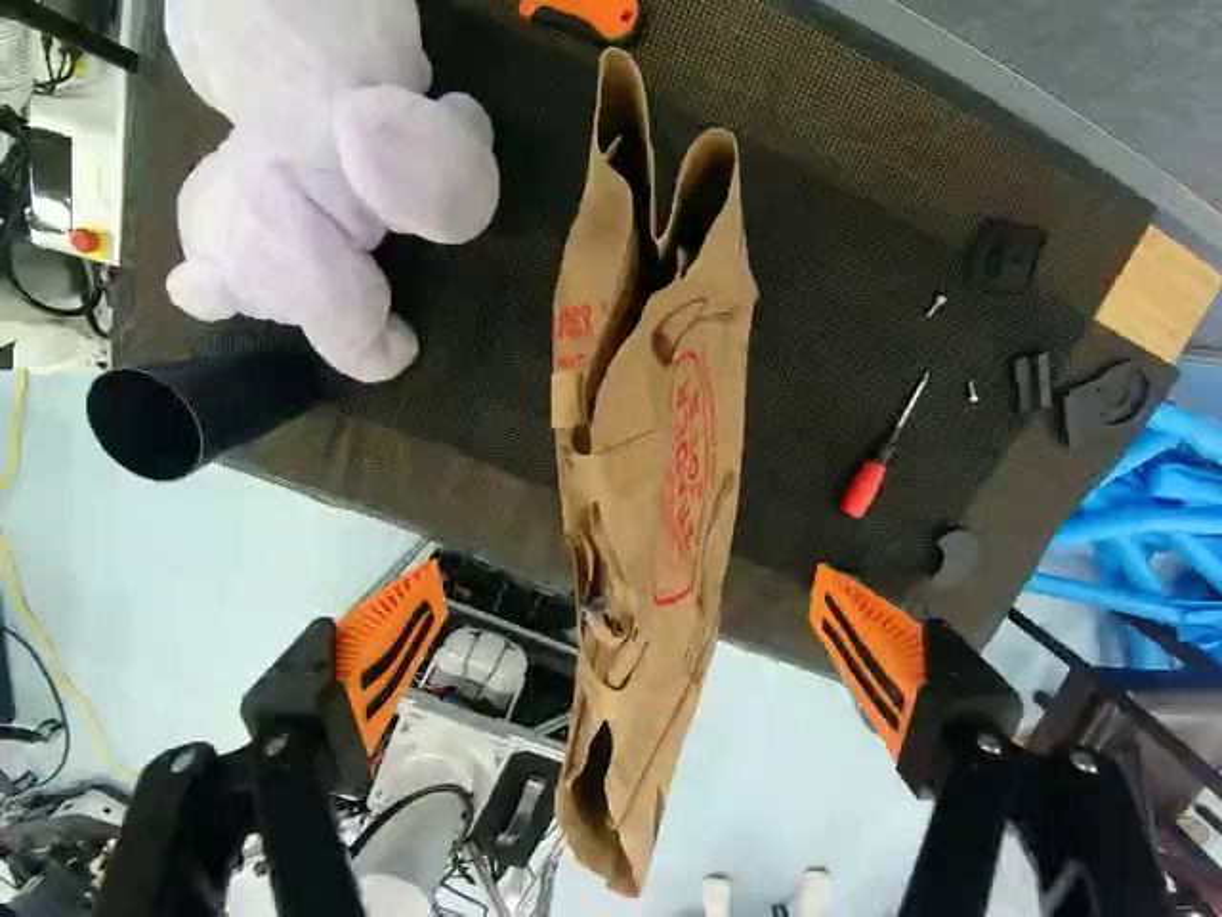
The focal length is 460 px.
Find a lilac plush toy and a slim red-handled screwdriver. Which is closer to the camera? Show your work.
Lilac plush toy: at (316, 134), depth ≈ 27.0 cm
Slim red-handled screwdriver: at (865, 486), depth ≈ 50.1 cm
Compare the depths: 27.0 < 50.1
Closer to the camera: lilac plush toy
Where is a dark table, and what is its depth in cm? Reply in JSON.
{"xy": [821, 249], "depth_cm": 44.6}
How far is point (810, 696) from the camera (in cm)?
147.5
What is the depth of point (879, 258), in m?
0.448
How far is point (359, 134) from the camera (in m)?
0.265
